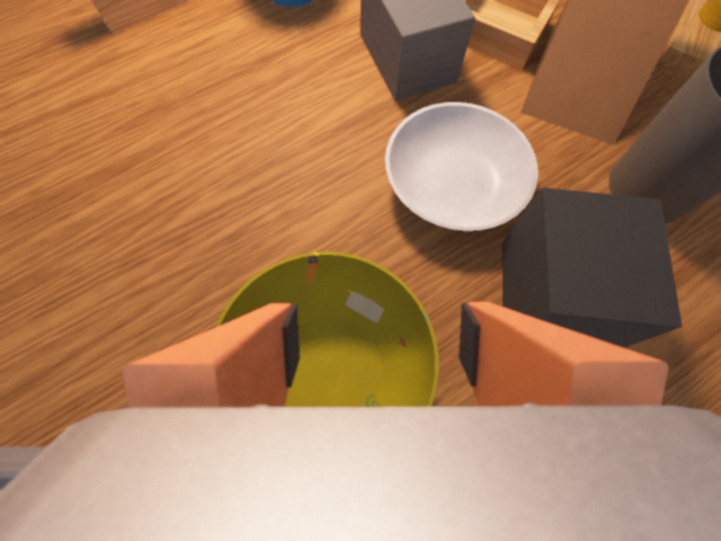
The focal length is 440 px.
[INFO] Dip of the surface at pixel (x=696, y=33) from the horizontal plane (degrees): 0
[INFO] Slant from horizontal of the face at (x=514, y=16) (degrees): 1
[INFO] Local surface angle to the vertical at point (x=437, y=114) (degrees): 31
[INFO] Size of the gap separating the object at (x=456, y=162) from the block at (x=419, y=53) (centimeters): 4
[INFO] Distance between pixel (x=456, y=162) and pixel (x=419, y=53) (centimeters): 9
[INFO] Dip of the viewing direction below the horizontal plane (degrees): 68
